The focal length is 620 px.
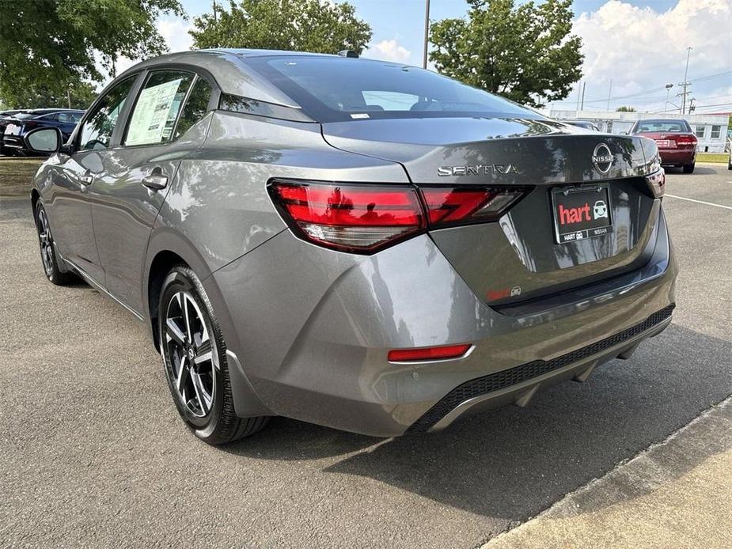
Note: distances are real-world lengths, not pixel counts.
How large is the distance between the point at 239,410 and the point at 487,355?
3.15ft

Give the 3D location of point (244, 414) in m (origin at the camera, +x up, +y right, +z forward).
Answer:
(-0.52, -0.45, 2.30)

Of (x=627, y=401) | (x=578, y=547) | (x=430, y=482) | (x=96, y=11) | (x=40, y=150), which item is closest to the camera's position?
(x=578, y=547)

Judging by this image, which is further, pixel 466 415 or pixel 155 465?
pixel 155 465

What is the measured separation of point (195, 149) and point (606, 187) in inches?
62.3

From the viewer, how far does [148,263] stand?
8.98 ft

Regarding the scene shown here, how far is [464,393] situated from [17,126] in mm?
20063

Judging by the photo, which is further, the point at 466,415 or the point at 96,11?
the point at 96,11

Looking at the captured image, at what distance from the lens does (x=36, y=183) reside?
4.84 m

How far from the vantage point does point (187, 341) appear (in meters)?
2.61

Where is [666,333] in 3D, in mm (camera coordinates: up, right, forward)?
(-375, 1911, 3961)

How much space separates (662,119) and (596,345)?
17.2m

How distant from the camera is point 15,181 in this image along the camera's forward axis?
12781 millimetres

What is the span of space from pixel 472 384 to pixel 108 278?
2286 mm

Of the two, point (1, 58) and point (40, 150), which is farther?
point (1, 58)

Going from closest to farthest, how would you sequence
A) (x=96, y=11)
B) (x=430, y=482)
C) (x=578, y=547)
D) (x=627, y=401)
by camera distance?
(x=578, y=547), (x=430, y=482), (x=627, y=401), (x=96, y=11)

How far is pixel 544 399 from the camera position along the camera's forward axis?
10.0 feet

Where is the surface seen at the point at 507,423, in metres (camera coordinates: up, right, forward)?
(-0.67, 0.64, 2.82)

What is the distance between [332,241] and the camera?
6.12 ft

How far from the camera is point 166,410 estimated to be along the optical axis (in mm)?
2920

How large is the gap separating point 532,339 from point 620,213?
2.36ft

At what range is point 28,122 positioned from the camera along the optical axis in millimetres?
18344

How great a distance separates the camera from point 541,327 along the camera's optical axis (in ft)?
6.63
